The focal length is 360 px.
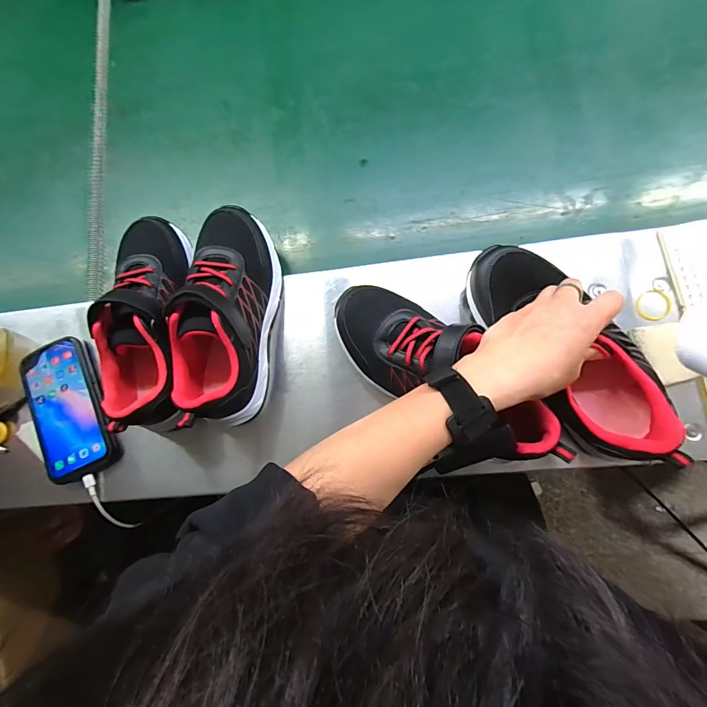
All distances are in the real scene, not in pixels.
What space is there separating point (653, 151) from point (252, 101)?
50.4cm

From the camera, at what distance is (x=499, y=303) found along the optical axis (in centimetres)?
35.2

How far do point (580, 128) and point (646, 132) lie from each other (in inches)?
2.89

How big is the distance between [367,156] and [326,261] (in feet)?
0.479

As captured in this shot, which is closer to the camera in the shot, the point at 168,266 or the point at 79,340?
the point at 168,266

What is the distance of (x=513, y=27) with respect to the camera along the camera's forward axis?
18.36 inches

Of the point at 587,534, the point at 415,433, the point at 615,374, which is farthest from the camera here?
the point at 587,534

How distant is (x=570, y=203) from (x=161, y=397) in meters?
0.500

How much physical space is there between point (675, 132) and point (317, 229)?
1.445 feet

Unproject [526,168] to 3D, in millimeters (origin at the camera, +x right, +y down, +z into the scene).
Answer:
(209, -223, 441)

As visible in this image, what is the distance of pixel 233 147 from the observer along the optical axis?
0.490 m

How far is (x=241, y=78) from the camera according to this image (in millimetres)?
497

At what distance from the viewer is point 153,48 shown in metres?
0.519

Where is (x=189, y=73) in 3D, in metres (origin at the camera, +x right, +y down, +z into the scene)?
(-0.225, -0.384, 0.500)

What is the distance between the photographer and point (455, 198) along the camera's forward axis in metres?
0.447

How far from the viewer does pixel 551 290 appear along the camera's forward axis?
32.3 centimetres

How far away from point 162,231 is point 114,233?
12.9 centimetres

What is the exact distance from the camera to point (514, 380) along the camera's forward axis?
0.874 feet

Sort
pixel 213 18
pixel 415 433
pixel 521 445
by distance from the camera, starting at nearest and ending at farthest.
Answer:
1. pixel 415 433
2. pixel 521 445
3. pixel 213 18

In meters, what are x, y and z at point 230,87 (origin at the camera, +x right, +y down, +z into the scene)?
(-0.166, -0.360, 0.494)

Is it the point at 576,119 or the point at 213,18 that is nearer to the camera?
the point at 576,119

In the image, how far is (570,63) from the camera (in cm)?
45.3

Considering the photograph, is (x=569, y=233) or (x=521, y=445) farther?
(x=569, y=233)
